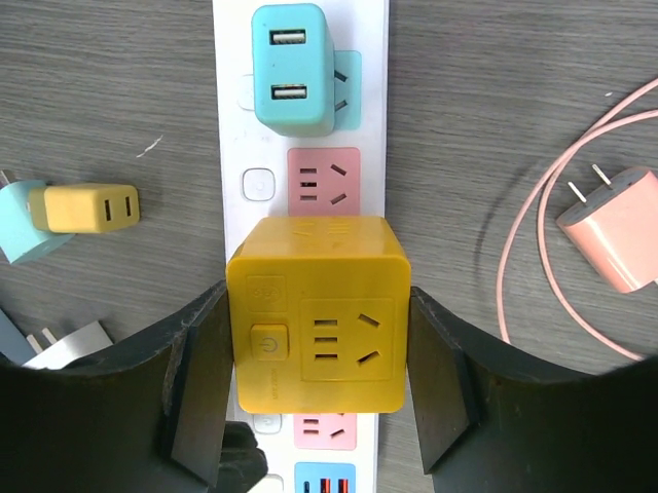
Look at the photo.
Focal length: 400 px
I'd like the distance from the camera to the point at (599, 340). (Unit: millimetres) 216mm
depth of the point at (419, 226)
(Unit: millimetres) 224mm
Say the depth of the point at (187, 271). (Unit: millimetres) 264mm
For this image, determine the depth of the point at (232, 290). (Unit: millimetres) 126mm
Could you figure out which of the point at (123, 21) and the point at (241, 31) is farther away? the point at (123, 21)
